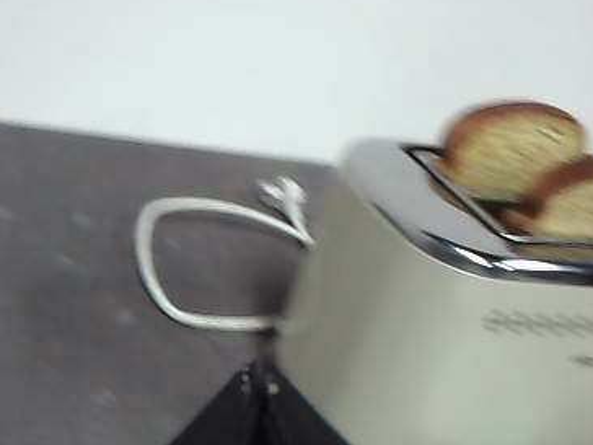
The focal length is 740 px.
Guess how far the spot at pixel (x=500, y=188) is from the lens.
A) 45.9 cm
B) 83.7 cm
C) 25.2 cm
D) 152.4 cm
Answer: A
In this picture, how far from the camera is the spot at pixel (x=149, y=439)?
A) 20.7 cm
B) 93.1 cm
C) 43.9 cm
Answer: C
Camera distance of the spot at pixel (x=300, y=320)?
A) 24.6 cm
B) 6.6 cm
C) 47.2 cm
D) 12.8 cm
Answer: C
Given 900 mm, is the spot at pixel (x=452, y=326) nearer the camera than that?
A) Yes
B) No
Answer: A
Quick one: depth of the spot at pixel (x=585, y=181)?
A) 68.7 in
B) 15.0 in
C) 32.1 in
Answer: B
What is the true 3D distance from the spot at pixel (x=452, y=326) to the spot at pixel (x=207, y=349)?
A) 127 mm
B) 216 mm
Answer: B
